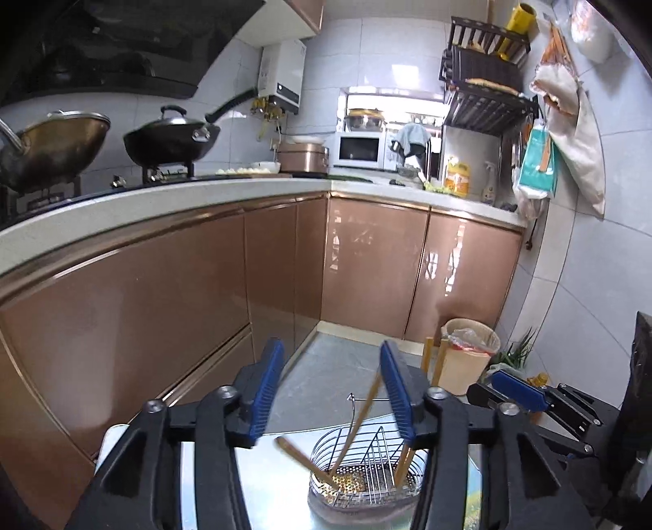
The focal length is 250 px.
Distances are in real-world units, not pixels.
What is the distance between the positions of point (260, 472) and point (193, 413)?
0.978 feet

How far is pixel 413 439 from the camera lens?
0.058 meters

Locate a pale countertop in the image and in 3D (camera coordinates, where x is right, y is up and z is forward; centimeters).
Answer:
(171,200), at (-25.4, 10.9, 34.9)

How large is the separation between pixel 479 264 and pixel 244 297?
0.926 meters

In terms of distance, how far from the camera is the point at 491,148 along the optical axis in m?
1.153

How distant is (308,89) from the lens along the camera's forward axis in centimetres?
142.6

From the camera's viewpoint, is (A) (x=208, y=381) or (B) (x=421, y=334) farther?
(B) (x=421, y=334)

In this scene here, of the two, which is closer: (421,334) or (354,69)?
(421,334)

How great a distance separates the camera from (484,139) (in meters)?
1.159

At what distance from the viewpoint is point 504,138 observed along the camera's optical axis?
983mm

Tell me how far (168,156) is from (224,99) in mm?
707

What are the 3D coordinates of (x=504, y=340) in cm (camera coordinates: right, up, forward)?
(76.6, -31.4, 84.5)

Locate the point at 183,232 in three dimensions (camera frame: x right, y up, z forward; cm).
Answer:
(-25.6, 6.1, 39.9)

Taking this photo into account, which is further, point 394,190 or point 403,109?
point 403,109

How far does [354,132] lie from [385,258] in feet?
2.895

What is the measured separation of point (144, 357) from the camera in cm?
33.5

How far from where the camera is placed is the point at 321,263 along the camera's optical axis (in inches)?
46.06

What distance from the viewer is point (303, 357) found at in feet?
3.722
